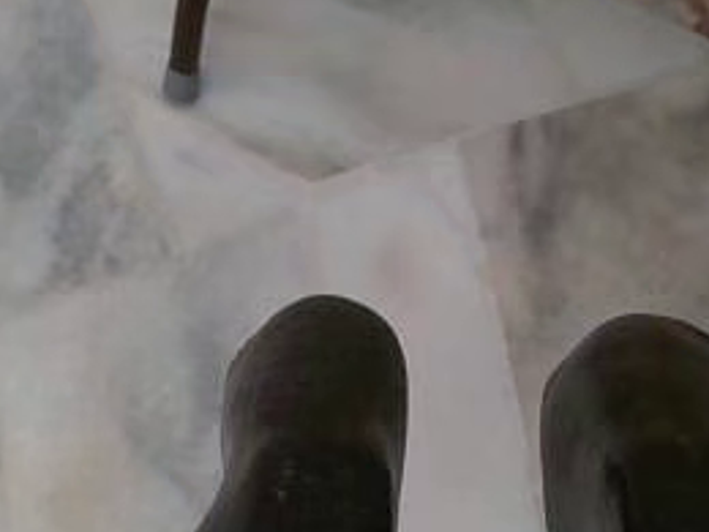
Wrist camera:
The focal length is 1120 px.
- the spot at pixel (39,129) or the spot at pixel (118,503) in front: the spot at pixel (118,503)
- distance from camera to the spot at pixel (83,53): 82.3cm
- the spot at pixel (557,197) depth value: 76.3cm
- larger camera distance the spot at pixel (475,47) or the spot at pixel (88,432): the spot at pixel (475,47)
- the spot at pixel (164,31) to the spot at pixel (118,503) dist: 35.3cm
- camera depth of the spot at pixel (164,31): 82.9cm
